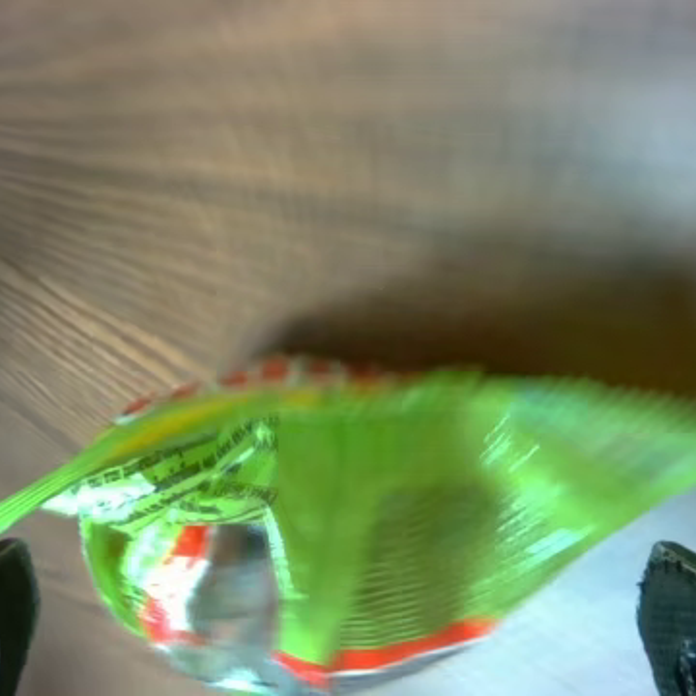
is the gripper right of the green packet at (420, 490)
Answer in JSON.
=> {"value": false}
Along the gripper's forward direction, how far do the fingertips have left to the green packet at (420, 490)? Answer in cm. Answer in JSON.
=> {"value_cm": 4.2}
